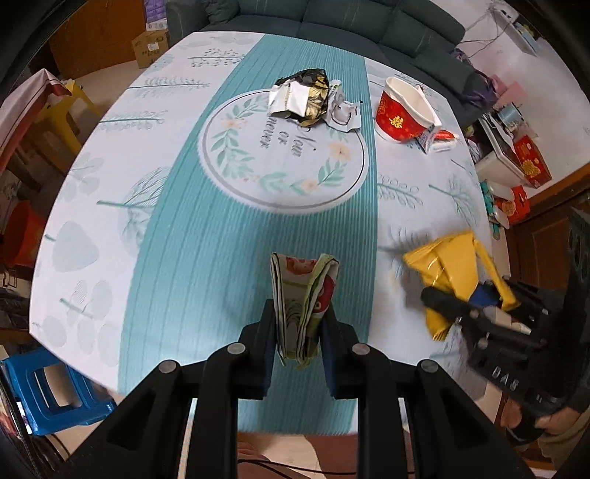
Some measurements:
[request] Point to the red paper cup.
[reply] x=399, y=112
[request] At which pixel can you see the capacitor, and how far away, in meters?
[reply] I don't see the capacitor anywhere in the frame.
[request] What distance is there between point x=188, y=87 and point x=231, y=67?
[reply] 0.084 m
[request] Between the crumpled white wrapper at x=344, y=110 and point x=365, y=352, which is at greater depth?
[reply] the crumpled white wrapper at x=344, y=110
